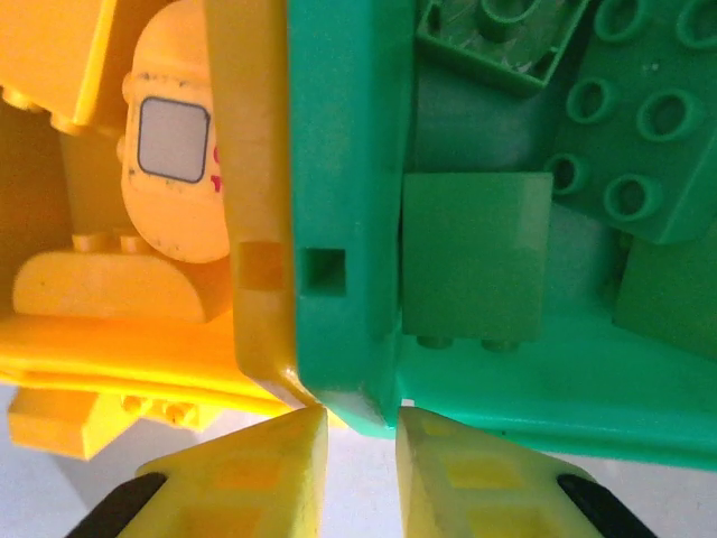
[request] Depth of the surface at (561, 30) from the viewer? Answer in centimetres.
[reply] 9.7
[request] Estimate the distance from the camera to the surface at (199, 448). Answer in centimetres.
[reply] 7.1
[request] How far is the surface at (699, 34) from me, looking through this camera? Answer in centimetres.
[reply] 8.2
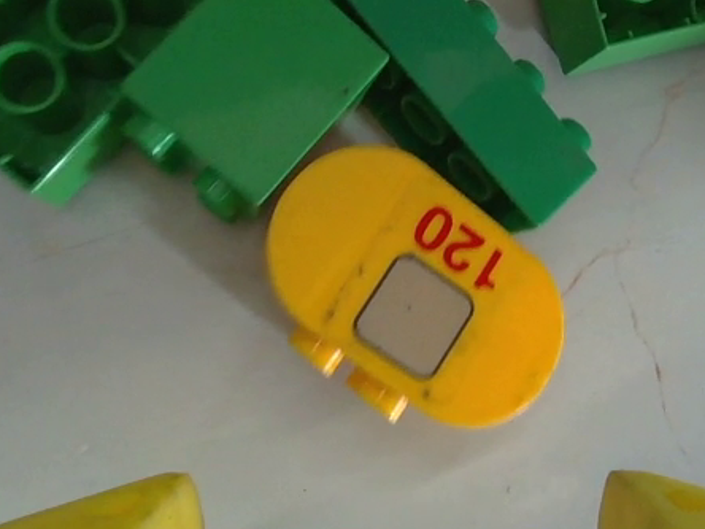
[request] Depth of the surface at (485, 54) from the viewer? Answer in centimetres.
[reply] 12.2
[request] Estimate the distance from the camera to the surface at (129, 15). Answer in centimetres.
[reply] 12.4
[request] How far is the surface at (608, 180) from me, looking through this camera? Answer in centimetres.
[reply] 16.1
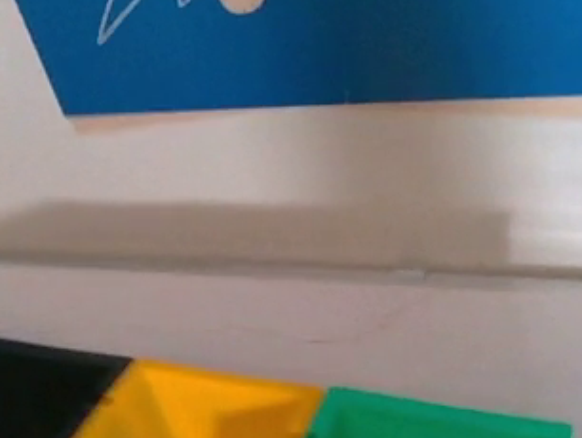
[request] Depth of the surface at (227, 218) from the viewer? Answer in centimetres.
[reply] 63.3
[request] Estimate the distance from the camera to the surface at (223, 214). Answer in centimetres.
[reply] 63.2
[request] How far is the surface at (402, 244) from me, looking through this camera? Answer in centimetres.
[reply] 58.6
